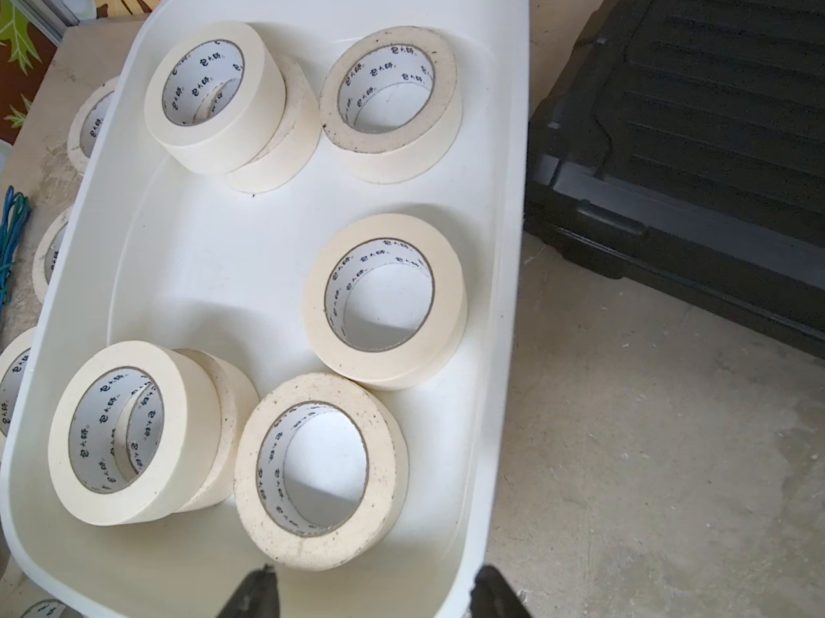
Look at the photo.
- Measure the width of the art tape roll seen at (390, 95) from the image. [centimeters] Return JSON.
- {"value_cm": 11}
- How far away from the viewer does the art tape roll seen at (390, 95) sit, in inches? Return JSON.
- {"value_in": 15}
